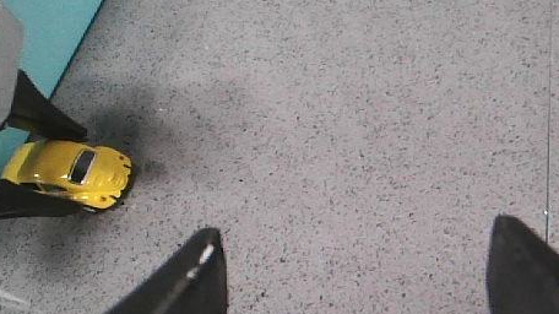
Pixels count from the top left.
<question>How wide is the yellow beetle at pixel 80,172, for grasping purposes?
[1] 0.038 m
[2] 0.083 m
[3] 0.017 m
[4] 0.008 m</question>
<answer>[1]</answer>
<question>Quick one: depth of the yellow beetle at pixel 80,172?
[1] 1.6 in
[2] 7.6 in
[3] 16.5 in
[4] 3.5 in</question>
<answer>[3]</answer>
